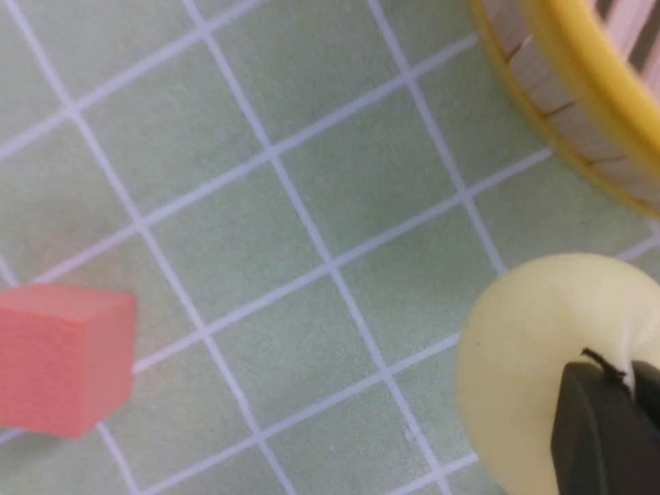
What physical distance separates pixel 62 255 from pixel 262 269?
6.4cm

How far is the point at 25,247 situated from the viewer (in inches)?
8.12

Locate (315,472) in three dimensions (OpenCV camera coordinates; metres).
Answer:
(-0.005, 0.077, 0.212)

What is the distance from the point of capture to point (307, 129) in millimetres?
192

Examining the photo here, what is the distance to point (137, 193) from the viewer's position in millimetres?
200

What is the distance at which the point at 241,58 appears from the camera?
18.9 centimetres

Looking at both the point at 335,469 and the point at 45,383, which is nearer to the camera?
the point at 45,383

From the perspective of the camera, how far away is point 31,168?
0.20 metres

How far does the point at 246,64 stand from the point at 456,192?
7.5 cm

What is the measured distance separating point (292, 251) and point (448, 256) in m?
0.05

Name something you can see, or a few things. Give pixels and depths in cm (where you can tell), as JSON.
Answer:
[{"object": "steamer basket", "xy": [643, 137], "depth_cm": 12.2}, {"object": "pale yellow bun", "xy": [557, 344]}]

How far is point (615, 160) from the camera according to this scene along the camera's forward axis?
162 millimetres

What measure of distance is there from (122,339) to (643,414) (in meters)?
0.15

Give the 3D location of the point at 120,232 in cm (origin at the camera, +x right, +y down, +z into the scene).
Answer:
(-6.7, -0.5, 20.3)

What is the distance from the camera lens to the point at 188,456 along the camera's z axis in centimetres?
21.6

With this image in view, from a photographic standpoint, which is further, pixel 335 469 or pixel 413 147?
pixel 335 469

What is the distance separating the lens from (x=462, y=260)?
195 millimetres
